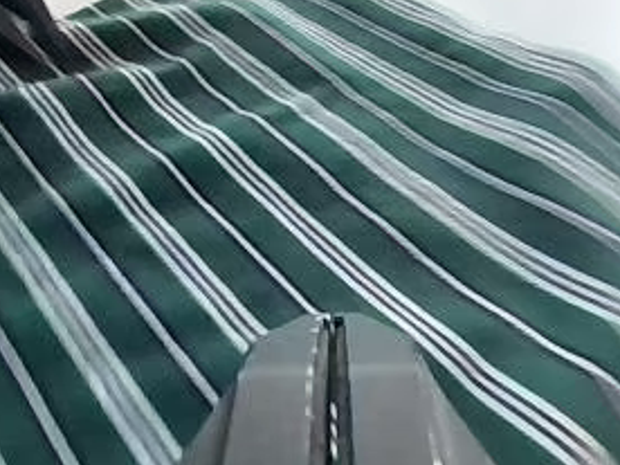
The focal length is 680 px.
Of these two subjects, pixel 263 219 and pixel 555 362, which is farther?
pixel 263 219

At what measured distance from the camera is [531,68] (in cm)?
25.0

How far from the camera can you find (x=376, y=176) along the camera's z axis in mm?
223

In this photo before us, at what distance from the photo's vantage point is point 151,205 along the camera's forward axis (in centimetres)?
22.7

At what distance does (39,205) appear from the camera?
0.758ft

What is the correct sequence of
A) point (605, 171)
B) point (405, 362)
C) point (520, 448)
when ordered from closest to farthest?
point (405, 362) < point (520, 448) < point (605, 171)

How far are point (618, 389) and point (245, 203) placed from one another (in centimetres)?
12.3

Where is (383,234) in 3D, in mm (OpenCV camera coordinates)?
(22, 1, 203)

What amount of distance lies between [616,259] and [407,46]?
0.130m

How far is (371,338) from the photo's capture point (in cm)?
8.1

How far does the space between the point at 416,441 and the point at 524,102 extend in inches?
7.60

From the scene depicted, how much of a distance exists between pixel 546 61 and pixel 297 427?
0.720ft

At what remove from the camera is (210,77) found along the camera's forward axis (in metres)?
0.277

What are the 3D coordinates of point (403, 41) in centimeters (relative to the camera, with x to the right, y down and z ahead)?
(3.6, -7.3, 27.8)

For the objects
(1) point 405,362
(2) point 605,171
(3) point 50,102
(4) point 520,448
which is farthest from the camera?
(3) point 50,102

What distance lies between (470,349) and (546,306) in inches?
0.91

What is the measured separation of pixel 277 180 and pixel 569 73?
0.109 m

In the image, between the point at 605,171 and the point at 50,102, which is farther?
the point at 50,102

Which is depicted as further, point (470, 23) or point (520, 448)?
point (470, 23)

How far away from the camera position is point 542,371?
6.23 inches

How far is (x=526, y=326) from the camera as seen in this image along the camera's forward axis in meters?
0.169

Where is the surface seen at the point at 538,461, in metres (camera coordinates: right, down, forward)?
(0.050, 0.050, 0.143)

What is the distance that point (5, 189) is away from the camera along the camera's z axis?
0.788ft
